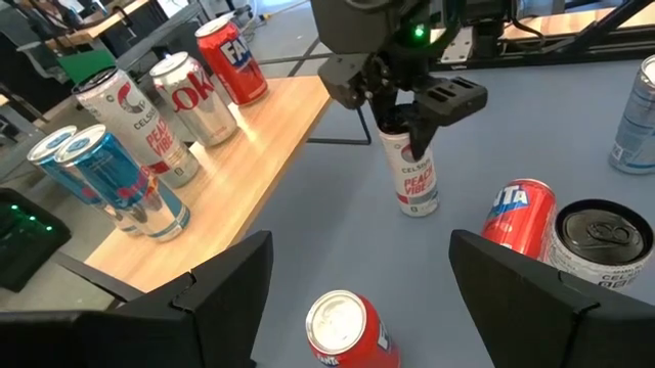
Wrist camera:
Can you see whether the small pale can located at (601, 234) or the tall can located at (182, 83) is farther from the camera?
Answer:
tall can
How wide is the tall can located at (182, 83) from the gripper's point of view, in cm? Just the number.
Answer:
6
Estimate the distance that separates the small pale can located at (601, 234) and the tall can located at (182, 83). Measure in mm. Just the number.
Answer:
427
